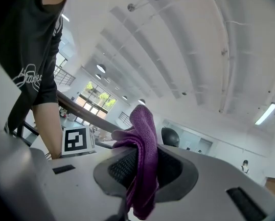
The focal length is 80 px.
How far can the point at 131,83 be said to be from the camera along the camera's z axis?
5957 millimetres

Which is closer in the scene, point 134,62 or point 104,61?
point 134,62

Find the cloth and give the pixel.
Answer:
[144, 146]

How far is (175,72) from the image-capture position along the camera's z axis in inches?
115.13

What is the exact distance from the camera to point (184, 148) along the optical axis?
180.67 inches

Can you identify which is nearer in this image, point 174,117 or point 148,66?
point 148,66

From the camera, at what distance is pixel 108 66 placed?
5.041 m

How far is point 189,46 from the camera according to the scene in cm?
155.2

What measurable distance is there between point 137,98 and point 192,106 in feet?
17.241

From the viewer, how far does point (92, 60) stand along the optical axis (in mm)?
5038

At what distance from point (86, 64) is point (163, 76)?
628.1 centimetres

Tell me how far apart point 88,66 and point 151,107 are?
6.356m

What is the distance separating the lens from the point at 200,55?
1.522m

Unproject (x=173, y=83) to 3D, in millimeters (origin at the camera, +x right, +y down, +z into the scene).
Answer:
(1898, -1451, 3686)

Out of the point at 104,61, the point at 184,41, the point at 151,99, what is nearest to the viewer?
the point at 184,41

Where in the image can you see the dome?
[171, 137]

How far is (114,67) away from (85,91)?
12.548 feet

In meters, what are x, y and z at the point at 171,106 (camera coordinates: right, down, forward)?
(2.296, -0.230, 4.825)

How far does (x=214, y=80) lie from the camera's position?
181.7 cm
